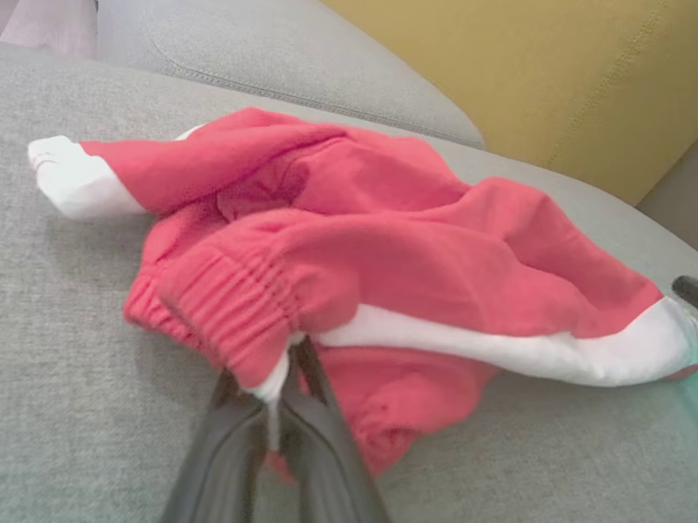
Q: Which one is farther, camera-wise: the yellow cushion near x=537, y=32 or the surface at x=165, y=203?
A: the yellow cushion near x=537, y=32
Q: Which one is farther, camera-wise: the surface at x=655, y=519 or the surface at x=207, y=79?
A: the surface at x=207, y=79
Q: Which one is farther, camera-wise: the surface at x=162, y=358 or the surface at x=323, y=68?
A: the surface at x=323, y=68
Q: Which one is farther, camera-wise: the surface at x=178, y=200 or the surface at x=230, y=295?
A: the surface at x=178, y=200
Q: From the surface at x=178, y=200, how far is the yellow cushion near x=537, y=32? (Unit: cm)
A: around 80.9 cm
